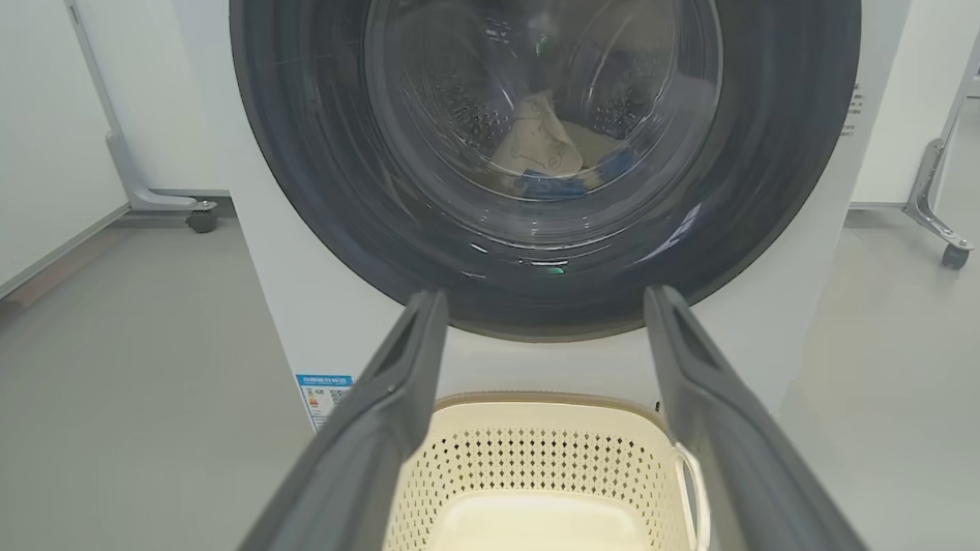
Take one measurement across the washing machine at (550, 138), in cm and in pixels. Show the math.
True size: about 54.4 cm
Edges: (217, 138), (867, 138)
Size in the image = 867 - 217 = 650 px
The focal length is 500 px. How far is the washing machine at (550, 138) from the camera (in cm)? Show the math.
Depth = focal length * true size / size in the image = 500 * 54.4 / 650 = 41.8 cm
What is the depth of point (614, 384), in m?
0.551
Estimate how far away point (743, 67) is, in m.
0.394
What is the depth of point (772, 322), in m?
0.498
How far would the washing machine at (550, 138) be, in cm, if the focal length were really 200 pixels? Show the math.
Depth = focal length * true size / size in the image = 200 * 54.4 / 650 = 16.7 cm
